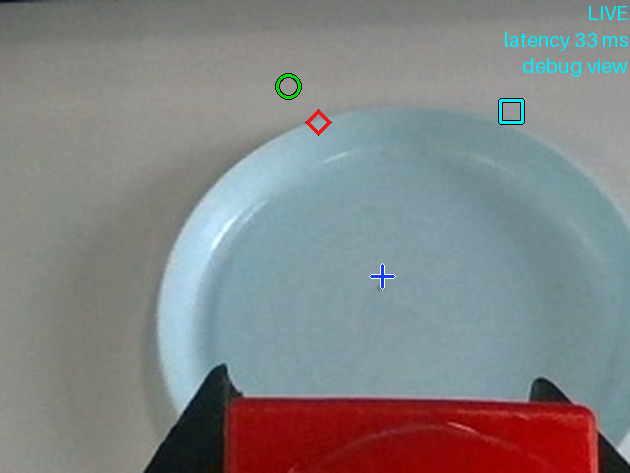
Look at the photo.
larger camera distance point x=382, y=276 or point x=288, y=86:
Point x=288, y=86
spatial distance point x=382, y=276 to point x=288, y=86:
5 inches
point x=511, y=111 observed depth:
16 inches
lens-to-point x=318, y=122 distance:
15 inches
